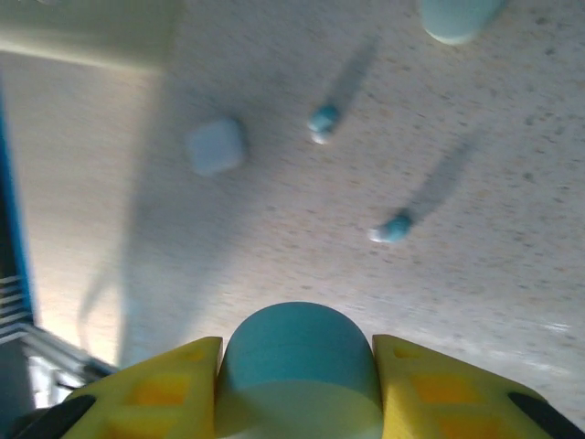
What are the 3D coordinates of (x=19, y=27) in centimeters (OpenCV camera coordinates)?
(-19.0, -13.5, 24.6)

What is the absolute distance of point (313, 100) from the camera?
0.901ft

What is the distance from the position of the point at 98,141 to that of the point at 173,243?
17.1cm

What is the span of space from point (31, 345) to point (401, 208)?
0.758 m

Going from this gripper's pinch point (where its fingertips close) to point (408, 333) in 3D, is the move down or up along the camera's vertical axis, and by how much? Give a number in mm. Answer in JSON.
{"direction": "down", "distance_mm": 48}

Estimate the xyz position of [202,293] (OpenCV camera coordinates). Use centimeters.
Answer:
(-9.8, 7.5, 38.3)

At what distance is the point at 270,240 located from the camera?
32.1cm

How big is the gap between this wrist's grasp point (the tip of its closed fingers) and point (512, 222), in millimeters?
185

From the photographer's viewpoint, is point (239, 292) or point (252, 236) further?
point (239, 292)

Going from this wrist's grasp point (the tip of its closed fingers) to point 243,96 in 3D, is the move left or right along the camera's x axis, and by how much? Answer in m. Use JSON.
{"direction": "left", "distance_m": 0.045}

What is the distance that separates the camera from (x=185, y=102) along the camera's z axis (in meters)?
0.349

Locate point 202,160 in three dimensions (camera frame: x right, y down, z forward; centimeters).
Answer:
(-8.2, -5.7, 32.3)

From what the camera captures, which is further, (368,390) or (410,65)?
(410,65)

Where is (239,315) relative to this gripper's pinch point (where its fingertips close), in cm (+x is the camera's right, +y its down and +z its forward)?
(-5.5, 5.7, 26.5)

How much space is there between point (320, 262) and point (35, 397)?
0.747m

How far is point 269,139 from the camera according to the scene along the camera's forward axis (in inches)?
11.93

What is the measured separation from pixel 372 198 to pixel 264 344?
202 millimetres

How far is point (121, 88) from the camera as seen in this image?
398mm

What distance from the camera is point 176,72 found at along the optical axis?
1.141ft

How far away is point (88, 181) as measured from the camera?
1.536 feet

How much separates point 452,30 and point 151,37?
0.848 ft

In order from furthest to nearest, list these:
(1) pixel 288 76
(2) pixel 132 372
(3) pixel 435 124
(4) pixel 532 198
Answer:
(1) pixel 288 76 > (3) pixel 435 124 > (4) pixel 532 198 > (2) pixel 132 372

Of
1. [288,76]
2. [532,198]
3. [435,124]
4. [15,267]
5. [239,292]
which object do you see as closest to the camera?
[532,198]

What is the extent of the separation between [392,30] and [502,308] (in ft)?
0.641

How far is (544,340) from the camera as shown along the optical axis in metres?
0.219

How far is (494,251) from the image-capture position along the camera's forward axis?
0.226 meters

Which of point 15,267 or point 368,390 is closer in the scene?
point 368,390
